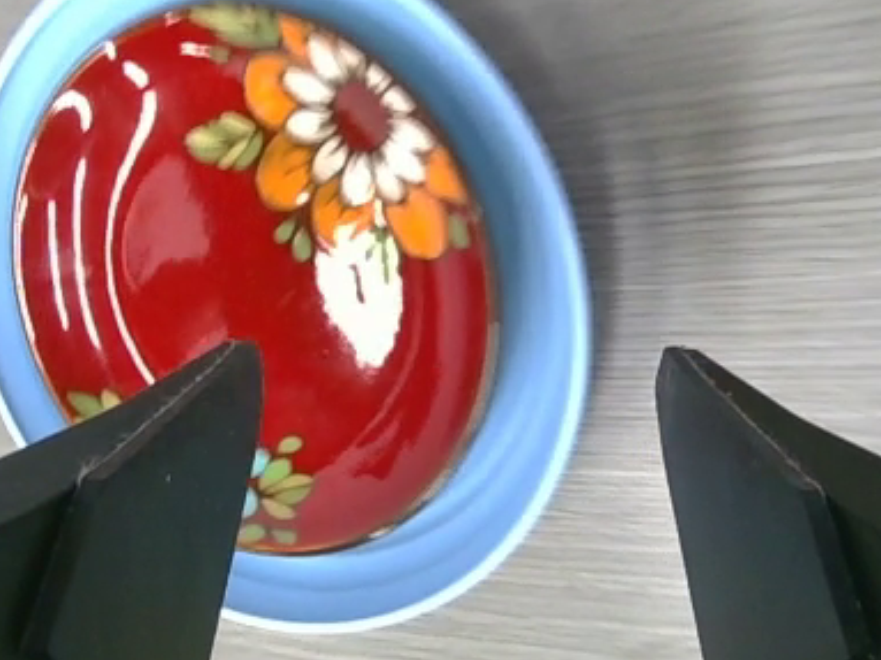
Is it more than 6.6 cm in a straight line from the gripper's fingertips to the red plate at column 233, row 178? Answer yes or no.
Yes
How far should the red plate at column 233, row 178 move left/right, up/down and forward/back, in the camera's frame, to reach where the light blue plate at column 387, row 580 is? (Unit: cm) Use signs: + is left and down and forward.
(-4.3, 11.5, 0.3)
